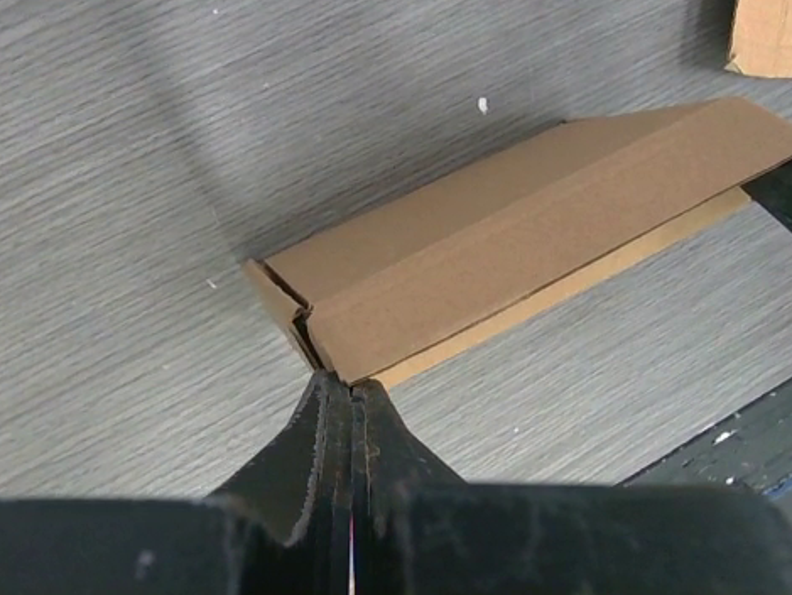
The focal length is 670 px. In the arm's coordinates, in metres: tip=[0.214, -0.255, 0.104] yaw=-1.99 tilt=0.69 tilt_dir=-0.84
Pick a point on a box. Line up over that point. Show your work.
Box: pixel (402, 288)
Spot straight below the gripper: (268, 298)
Gap right in the picture ≈ 0.011 m
Gap up in the picture ≈ 0.025 m
Picture right, in the arm's axes = (cos(yaw), sin(yaw)) = (cos(-1.99), sin(-1.99)) = (-0.407, -0.913)
Picture up, in the arm's axes = (-sin(yaw), cos(yaw)) = (0.913, -0.407)
Move = gap right × picture right + gap up × picture up = 0.011 × (-0.407, -0.913) + 0.025 × (0.913, -0.407) = (0.018, -0.020) m
New position = tip + move = (0.214, -0.255) + (0.018, -0.020) = (0.232, -0.275) m
Distance to move = √(0.018² + (-0.020)²) = 0.027 m
Already lined up (within 0.02 m)? 0.027 ≥ 0.02, so no
